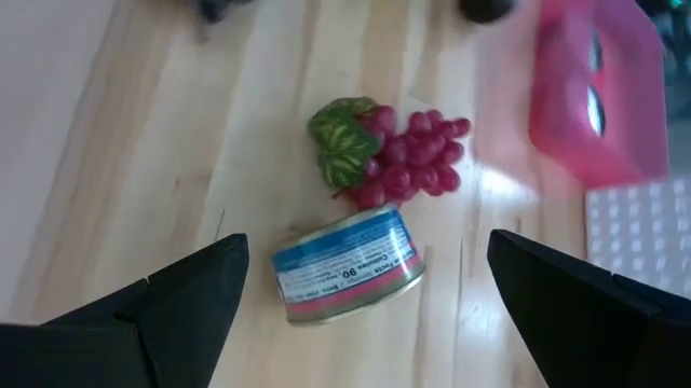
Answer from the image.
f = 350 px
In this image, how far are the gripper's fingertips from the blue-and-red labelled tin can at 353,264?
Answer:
5.8 cm
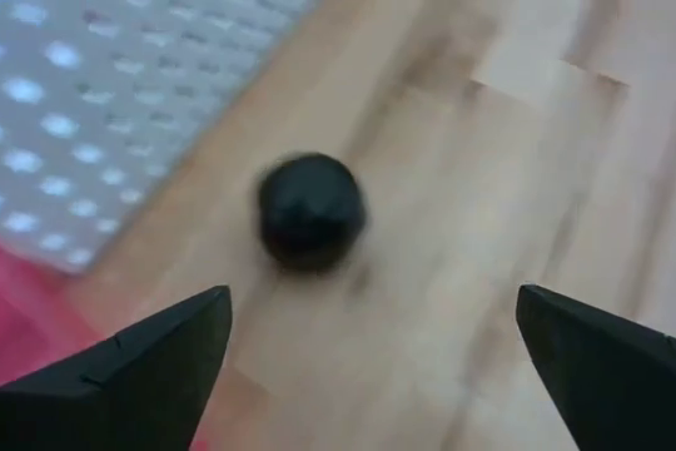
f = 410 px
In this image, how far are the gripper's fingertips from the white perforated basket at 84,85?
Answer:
15.2 cm
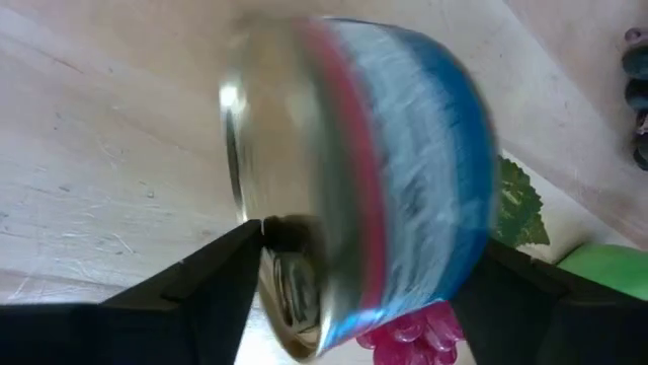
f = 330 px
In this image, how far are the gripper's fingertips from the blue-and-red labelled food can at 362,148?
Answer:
5.2 cm
